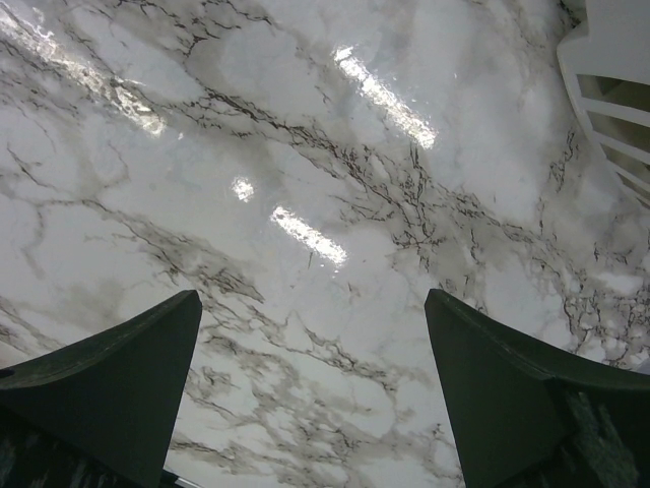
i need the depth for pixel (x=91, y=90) 22.7 centimeters
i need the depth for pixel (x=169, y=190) 25.5 centimeters
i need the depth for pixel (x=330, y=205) 26.6 centimeters
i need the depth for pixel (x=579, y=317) 32.0 centimeters
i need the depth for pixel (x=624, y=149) 20.3 centimeters
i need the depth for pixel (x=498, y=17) 22.3 centimeters
